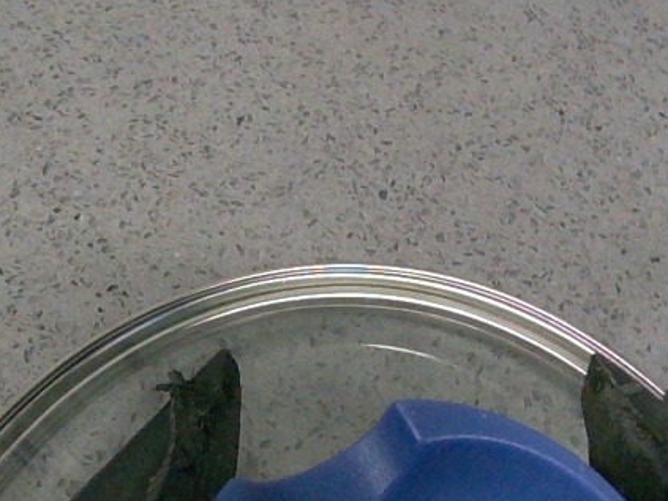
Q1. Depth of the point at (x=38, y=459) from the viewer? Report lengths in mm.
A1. It's about 129 mm away.

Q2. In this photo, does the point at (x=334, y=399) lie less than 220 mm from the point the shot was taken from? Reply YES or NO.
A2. YES

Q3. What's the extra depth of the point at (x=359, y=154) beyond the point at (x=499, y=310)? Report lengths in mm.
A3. By about 38 mm.

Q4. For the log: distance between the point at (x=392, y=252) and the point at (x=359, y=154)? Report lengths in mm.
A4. Roughly 35 mm in a straight line.

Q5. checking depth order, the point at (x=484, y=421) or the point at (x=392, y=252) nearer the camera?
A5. The nearer one is the point at (x=484, y=421).

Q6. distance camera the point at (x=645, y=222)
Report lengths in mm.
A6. I'd say 180 mm.

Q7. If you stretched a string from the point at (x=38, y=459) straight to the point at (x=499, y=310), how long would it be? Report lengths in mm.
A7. They're about 106 mm apart.

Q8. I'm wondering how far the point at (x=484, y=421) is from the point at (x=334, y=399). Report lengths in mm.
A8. It comes to 67 mm.

